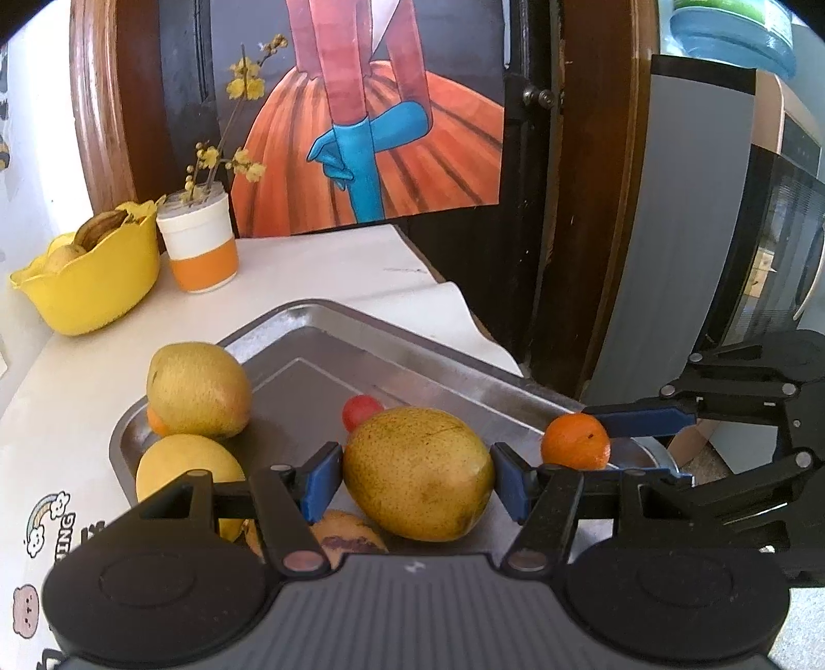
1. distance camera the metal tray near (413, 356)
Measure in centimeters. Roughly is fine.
It's 25 centimeters away.
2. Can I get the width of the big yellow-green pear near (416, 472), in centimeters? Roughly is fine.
6 centimeters, roughly.
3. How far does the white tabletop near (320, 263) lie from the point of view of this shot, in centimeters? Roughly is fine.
Somewhere near 40 centimeters.
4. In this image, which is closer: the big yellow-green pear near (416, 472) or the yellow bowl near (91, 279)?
That would be the big yellow-green pear.
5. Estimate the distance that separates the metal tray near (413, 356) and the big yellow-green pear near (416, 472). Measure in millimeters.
They're about 124 millimeters apart.
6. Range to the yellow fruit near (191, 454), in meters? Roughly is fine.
The camera is 0.14 meters from the yellow fruit near (191, 454).
